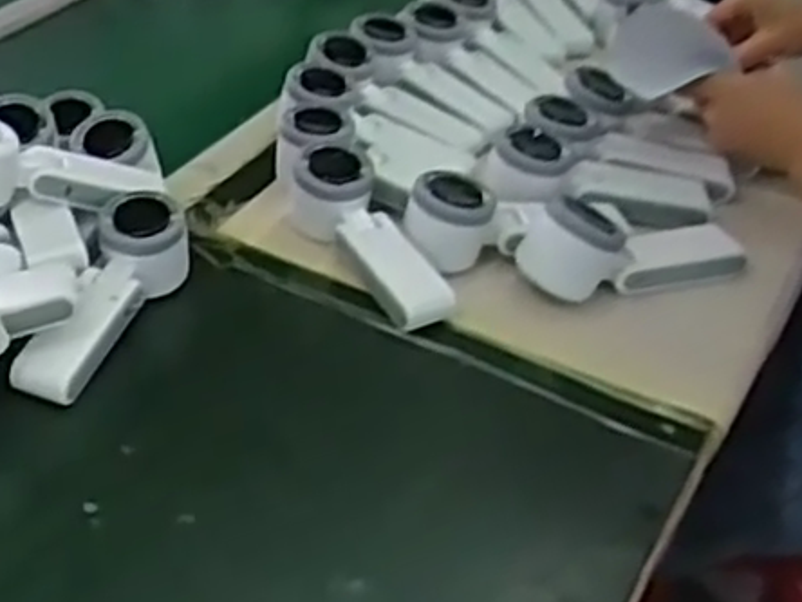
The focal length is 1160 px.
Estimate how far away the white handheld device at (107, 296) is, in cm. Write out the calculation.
Opposite edges: (170, 197), (50, 401)
Physical span ~ 15.1 cm
Apparent span = sqrt((170 - 50)**2 + (401 - 197)**2) = 237 px
Distance from the camera = focal length * physical span / apparent span = 1160 * 15.1 / 237 = 73.9 cm
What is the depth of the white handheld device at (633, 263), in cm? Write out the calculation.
Opposite edges: (526, 227), (743, 269)
Physical span ~ 14.8 cm
Apparent span = sqrt((743 - 526)**2 + (269 - 227)**2) = 221 px
Distance from the camera = focal length * physical span / apparent span = 1160 * 14.8 / 221 = 77.7 cm
